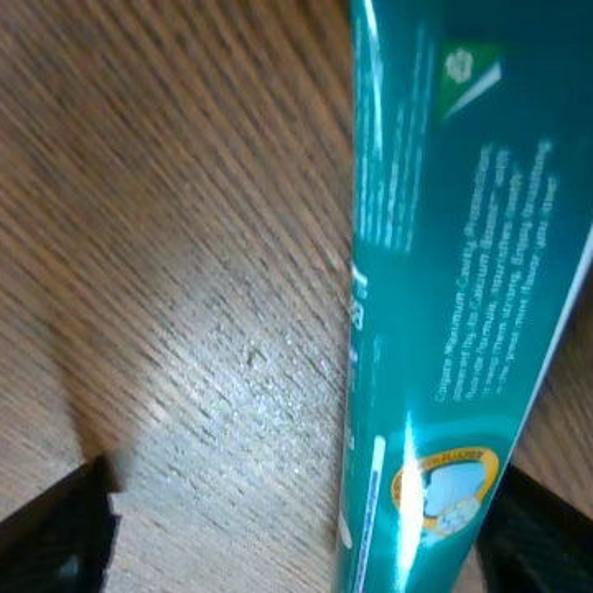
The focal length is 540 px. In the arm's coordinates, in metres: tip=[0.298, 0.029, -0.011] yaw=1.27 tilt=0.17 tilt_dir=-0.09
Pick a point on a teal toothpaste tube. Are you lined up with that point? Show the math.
Teal toothpaste tube: pixel (511, 89)
Where the gripper would land: (292, 470)
Gap right in the picture ≈ 0.018 m
Gap up in the picture ≈ 0.071 m
Picture right, in the arm's axes = (cos(yaw), sin(yaw)) = (cos(1.27), sin(1.27)) = (0.296, 0.955)
Picture up, in the arm's axes = (-sin(yaw), cos(yaw)) = (-0.955, 0.296)
Move = gap right × picture right + gap up × picture up = 0.018 × (0.296, 0.955) + 0.071 × (-0.955, 0.296) = (-0.062, 0.038) m
New position = tip + move = (0.298, 0.029) + (-0.062, 0.038) = (0.236, 0.067) m
Length of the move = √((-0.062)² + 0.038²) = 0.073 m
Lined up (within 0.02 m)? 0.073 ≥ 0.02, so no
